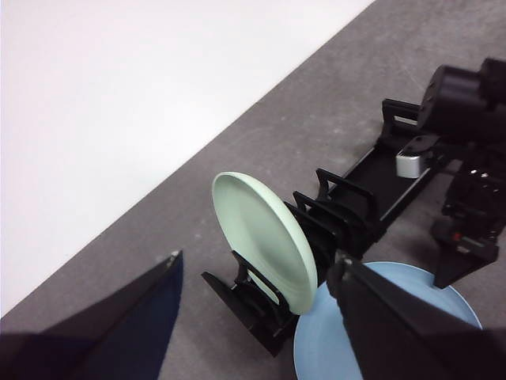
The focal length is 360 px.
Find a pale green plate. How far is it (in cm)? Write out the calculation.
Position in the image: (262, 231)
Endpoints: (214, 179), (316, 287)
Size in the image = sqrt((316 - 214)^2 + (287 - 179)^2) = 149 px
Real size ≈ 18.9 cm
Distance = focal length * real size / size in the image = 360 * 18.9 / 149 = 45.7 cm
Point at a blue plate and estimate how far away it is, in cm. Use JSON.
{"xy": [324, 355], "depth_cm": 43.7}
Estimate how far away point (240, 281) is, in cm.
51.5
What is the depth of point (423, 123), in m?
0.338
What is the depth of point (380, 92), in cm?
72.4
